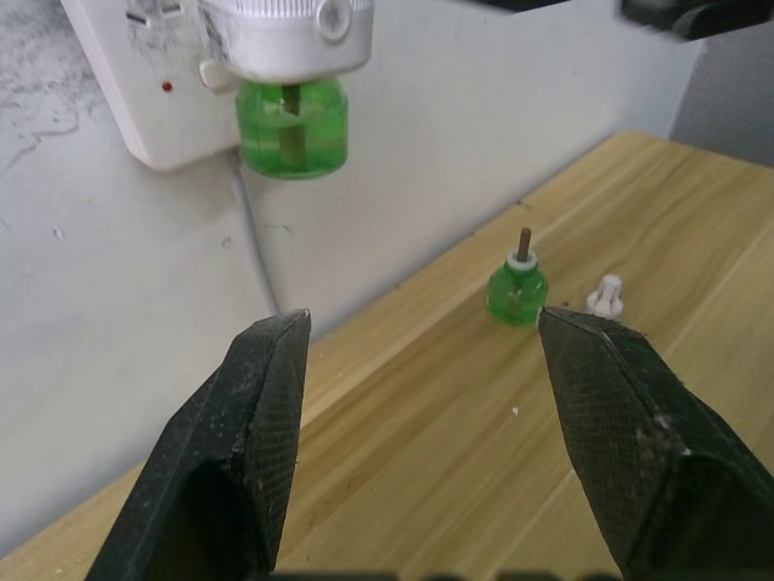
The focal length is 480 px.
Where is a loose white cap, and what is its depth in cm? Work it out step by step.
Location: (604, 294)
Endpoints: (593, 290), (621, 300)
Span in the image = √((621 - 593)² + (300 - 290)²) = 30 px
Physical span ≈ 2.1 cm
Distance from the camera = focal length · physical span / span in the image = 480 · 2.1 / 30 = 33.6 cm
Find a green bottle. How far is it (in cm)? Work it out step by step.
Location: (292, 125)
Endpoints: (240, 130), (347, 129)
Span in the image = √((347 - 240)² + (130 - 129)²) = 107 px
Physical span ≈ 4.2 cm
Distance from the camera = focal length · physical span / span in the image = 480 · 4.2 / 107 = 18.8 cm
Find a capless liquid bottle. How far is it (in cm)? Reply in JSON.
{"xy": [519, 292], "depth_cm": 36.0}
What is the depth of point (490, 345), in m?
0.356
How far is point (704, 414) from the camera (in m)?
0.062
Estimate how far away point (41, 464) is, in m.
0.264
